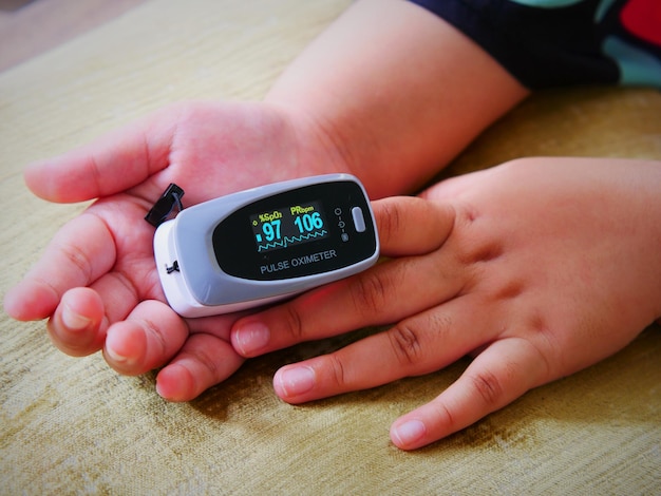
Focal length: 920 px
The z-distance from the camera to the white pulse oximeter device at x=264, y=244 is 0.24 m.
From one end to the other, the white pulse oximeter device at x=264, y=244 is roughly 0.06 m.
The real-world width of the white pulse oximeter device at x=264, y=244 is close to 0.03 m.
